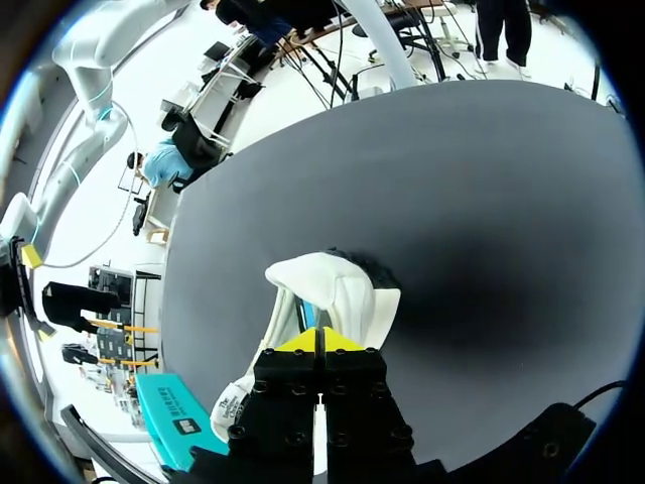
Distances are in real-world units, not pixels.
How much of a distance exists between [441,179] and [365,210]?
9.7 cm

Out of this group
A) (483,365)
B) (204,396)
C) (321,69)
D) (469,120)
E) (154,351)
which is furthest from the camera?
(154,351)

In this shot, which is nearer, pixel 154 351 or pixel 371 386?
pixel 371 386

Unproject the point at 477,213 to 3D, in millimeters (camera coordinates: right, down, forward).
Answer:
(156, -34, 169)

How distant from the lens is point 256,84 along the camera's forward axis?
257.0 centimetres

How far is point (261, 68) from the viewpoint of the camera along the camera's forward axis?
9.842 ft

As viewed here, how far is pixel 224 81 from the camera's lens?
2738 millimetres

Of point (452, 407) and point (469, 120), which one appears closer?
point (452, 407)

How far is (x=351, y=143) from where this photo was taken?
280 millimetres

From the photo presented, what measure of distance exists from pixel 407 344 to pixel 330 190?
212 mm

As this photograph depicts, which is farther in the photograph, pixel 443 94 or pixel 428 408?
pixel 443 94

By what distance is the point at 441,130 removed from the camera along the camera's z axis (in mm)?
205

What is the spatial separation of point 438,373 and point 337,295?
14.0 centimetres

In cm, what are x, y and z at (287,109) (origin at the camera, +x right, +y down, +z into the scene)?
(-34.9, -145.0, 188.8)

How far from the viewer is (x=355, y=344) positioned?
3.70 inches

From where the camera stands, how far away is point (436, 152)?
0.205 metres

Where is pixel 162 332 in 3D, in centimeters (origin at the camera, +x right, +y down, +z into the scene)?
(-61.5, 33.1, 61.1)

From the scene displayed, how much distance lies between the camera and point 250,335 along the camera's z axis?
1.013 ft

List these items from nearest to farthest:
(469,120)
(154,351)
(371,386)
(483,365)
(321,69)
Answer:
1. (371,386)
2. (483,365)
3. (469,120)
4. (321,69)
5. (154,351)

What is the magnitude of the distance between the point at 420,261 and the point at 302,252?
0.152 m

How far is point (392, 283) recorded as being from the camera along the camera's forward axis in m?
0.206

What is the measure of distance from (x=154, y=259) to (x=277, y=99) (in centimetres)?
268.3

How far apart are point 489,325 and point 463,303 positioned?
0.119ft
